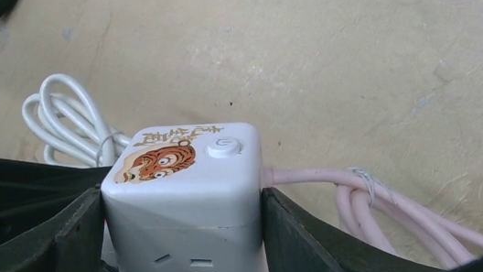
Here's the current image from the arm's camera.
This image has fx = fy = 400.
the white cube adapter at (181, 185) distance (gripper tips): 1.8 centimetres.
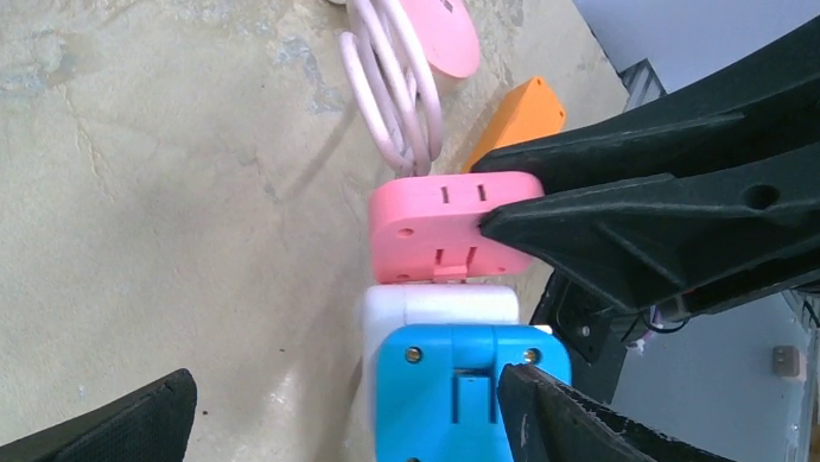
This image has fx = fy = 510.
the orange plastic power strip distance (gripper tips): 34.6 centimetres.
